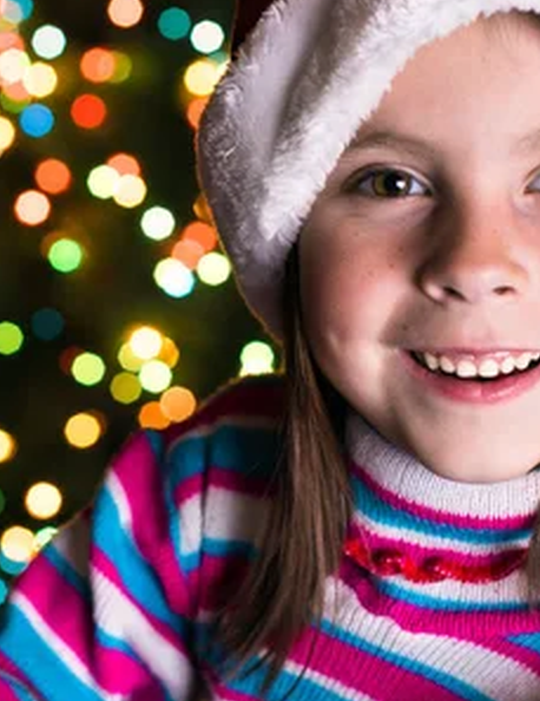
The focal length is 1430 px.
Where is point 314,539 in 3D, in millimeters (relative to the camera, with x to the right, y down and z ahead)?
(33, 141, 1065)

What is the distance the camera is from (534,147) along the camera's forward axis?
3.03ft

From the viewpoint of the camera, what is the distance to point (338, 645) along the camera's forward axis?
106cm

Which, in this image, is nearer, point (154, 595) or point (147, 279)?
point (154, 595)

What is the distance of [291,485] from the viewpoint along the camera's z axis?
108cm

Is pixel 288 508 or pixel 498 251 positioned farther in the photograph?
pixel 288 508

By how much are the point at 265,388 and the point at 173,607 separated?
0.21 metres

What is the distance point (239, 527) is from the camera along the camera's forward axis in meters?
1.15

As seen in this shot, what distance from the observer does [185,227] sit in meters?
2.37

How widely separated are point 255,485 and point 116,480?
11 centimetres

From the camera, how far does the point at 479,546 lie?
40.4 inches

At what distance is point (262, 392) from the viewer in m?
1.23

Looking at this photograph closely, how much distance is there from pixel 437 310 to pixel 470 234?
6 cm

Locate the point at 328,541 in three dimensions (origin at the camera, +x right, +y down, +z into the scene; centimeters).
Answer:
(4, 14, 107)

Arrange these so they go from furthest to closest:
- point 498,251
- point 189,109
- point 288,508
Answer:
point 189,109 → point 288,508 → point 498,251

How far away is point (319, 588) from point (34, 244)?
144cm

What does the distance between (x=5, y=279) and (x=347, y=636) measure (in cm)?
146

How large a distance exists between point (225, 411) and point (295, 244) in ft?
0.71

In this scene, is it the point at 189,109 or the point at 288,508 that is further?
the point at 189,109

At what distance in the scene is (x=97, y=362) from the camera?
7.83 feet

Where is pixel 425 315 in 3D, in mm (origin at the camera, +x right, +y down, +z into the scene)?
(103, -23, 946)

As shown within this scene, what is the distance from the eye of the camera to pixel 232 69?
1013 millimetres

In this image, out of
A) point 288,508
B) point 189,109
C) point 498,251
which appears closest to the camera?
point 498,251
